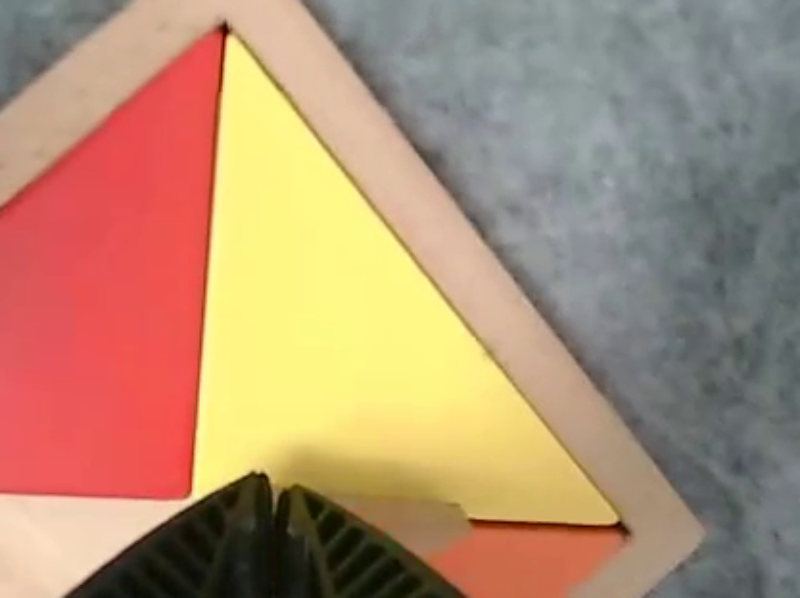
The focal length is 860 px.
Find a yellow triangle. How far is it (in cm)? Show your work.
Pixel: (346, 382)
Edges: (196, 458), (424, 276)
Span in pixels = √((424 − 196)² + (458 − 276)²) = 292 px
Actual span ≈ 4.5 cm
Depth = focal length × actual span / span in pixels = 860 × 4.5 / 292 = 13.3 cm
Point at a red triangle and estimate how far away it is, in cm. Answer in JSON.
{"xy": [35, 367], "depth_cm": 12.7}
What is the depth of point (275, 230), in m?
0.13
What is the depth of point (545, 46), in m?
0.13
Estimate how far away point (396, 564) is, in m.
0.11
